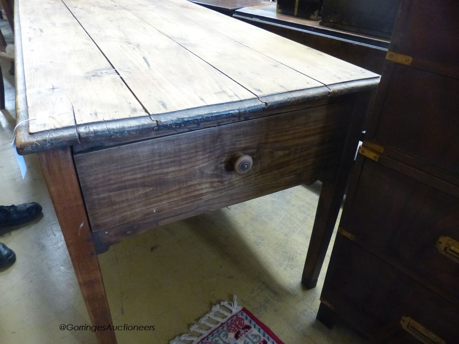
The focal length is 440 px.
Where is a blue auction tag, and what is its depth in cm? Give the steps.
Position in the image: (20, 162)
Edge pixels: (14, 144), (25, 175)
Span in the image = sqrt((25 - 14)^2 + (175 - 144)^2) = 33 px
Actual span: about 6.6 cm
Distance from the camera = focal length * actual span / span in the image = 440 * 6.6 / 33 = 88.0 cm
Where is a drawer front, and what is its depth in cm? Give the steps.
Position in the image: (209, 167)
Edge pixels: (85, 199), (345, 132)
Span in the image = sqrt((345 - 85)^2 + (199 - 132)^2) = 268 px
Actual span: about 59.4 cm
Distance from the camera = focal length * actual span / span in the image = 440 * 59.4 / 268 = 97.5 cm
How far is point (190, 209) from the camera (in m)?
1.015
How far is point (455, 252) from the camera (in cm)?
93.7
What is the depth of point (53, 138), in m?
0.756
